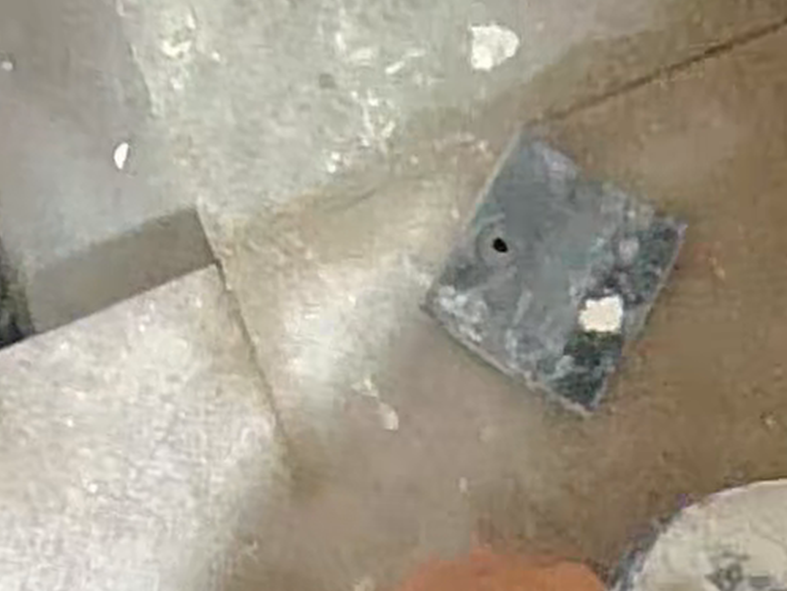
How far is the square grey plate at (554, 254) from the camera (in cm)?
42.4
